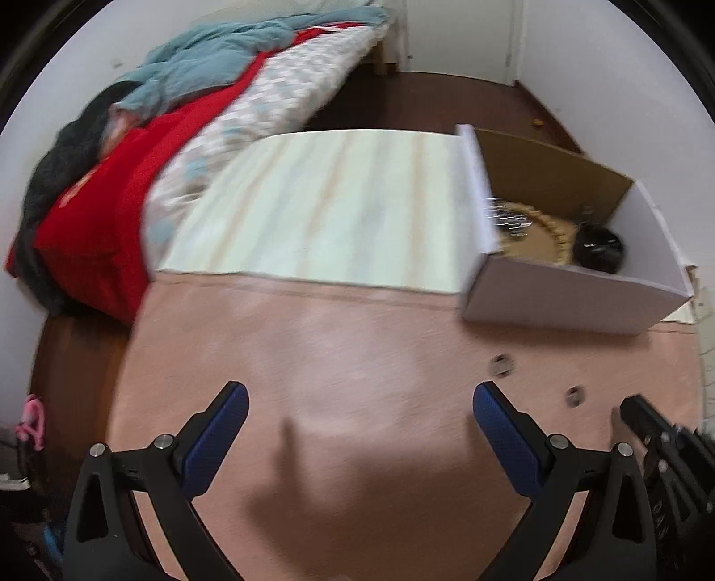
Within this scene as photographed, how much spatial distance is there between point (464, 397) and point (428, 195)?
0.540ft

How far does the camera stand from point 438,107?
117.0 centimetres

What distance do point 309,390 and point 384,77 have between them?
213.6 cm

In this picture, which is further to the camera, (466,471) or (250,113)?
(250,113)

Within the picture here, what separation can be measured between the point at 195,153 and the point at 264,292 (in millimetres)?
233

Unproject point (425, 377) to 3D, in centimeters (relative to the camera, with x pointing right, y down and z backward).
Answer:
(3.8, 4.3, -15.2)

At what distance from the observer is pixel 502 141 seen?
0.513 ft

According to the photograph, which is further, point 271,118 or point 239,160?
point 271,118

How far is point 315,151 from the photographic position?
266mm

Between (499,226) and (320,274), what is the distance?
144 mm

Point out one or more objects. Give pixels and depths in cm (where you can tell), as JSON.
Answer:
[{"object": "white cardboard box", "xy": [559, 300], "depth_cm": 12.2}, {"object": "beaded necklace", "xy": [559, 233]}, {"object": "darker ring", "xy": [501, 364]}, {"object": "silver ring", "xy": [574, 396]}]

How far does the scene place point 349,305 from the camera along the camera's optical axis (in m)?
0.177

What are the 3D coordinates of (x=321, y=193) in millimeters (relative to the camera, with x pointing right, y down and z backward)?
(-35, -97, -229)

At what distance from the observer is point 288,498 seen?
12.5cm

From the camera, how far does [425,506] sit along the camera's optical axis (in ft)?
0.385

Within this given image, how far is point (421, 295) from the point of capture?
0.176 m

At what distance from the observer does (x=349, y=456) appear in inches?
5.32

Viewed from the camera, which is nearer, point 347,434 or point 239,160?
point 347,434
